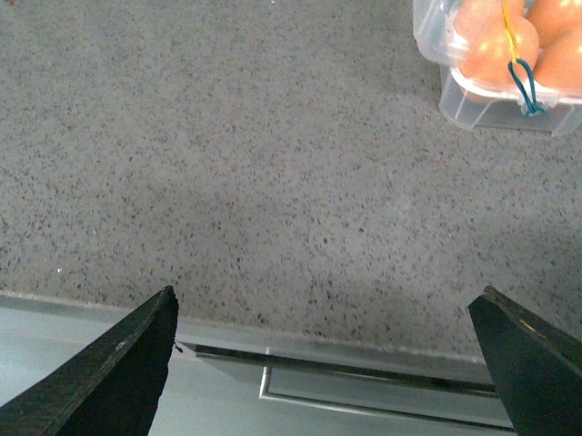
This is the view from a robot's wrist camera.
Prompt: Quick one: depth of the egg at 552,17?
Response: The depth is 0.233 meters.

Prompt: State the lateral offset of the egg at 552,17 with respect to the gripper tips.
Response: From here, 0.161 meters to the right.

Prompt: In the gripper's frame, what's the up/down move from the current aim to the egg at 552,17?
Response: It's 0.068 meters up.

